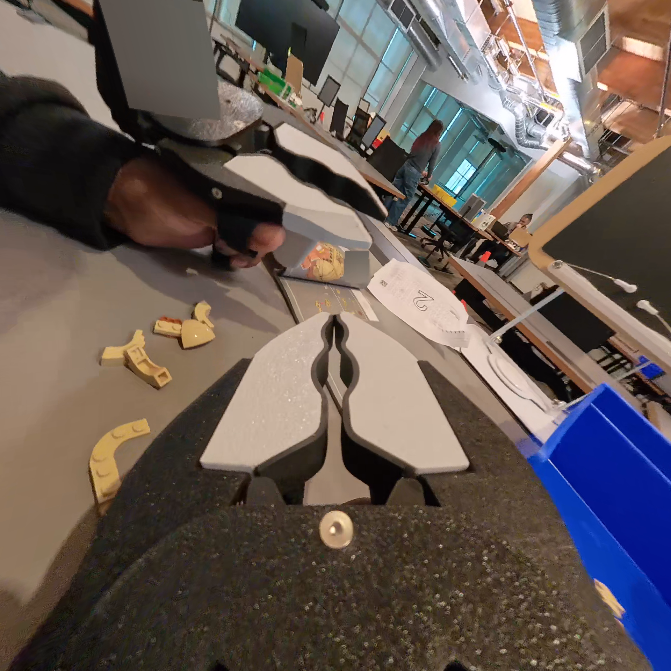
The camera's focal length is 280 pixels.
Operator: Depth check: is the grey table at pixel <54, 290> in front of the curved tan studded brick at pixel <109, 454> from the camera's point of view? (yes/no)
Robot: No.
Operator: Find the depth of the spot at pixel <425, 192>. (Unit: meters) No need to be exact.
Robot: Roughly 4.39 meters.
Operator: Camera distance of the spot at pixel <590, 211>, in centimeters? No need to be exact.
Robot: About 43 centimeters.
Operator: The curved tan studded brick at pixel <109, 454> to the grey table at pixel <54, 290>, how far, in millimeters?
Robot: approx 110 millimeters
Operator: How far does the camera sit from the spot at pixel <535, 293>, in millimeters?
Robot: Approximately 3455 millimeters.
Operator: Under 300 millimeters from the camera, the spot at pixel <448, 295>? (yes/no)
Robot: No.
